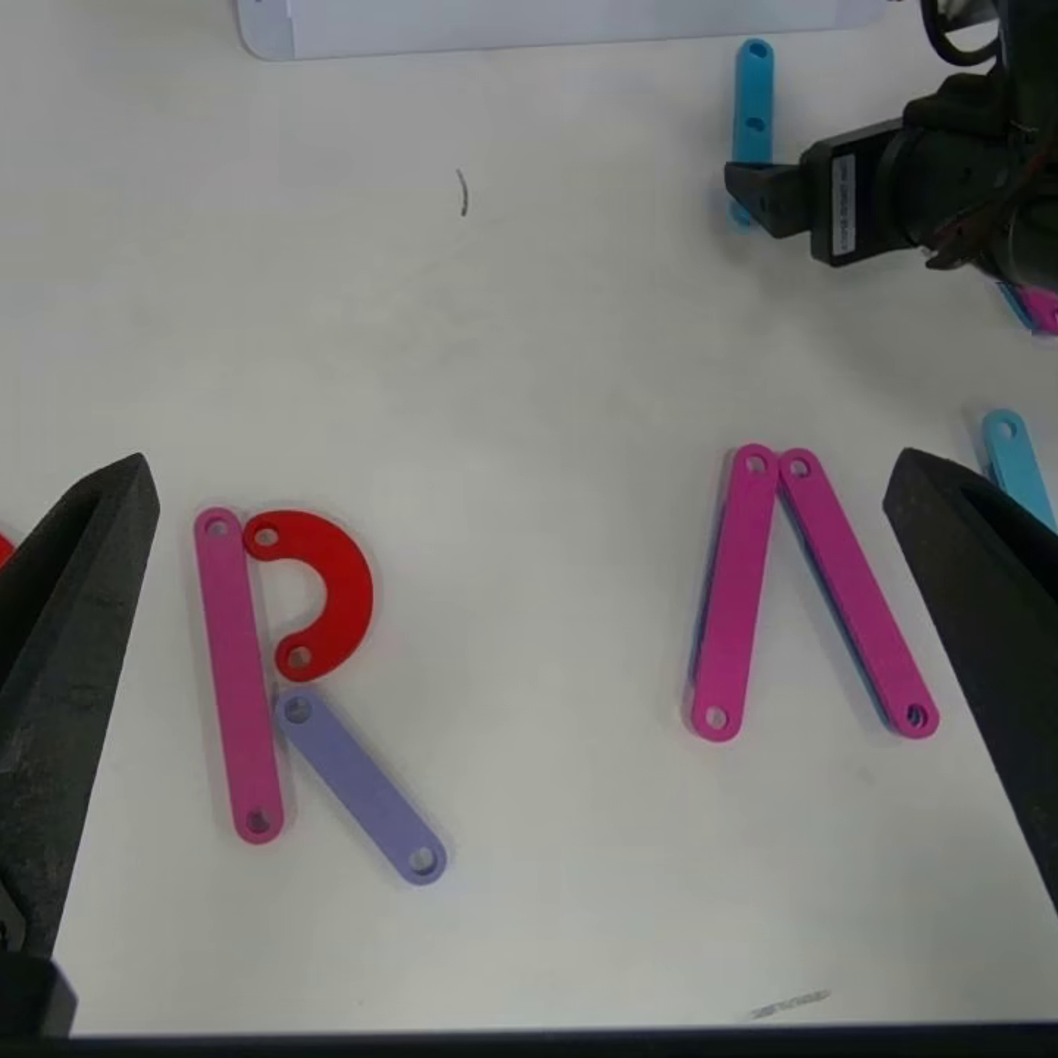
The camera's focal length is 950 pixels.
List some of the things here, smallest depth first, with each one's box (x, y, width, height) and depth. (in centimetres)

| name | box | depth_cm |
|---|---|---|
| magenta plastic strip | [194, 508, 91, 335] | 35.3 |
| purple plastic strip | [275, 686, 172, 200] | 35.9 |
| red curved plastic piece | [242, 510, 131, 172] | 36.8 |
| magenta plastic strip | [689, 445, 90, 297] | 38.2 |
| magenta plastic strip | [776, 448, 164, 291] | 38.4 |

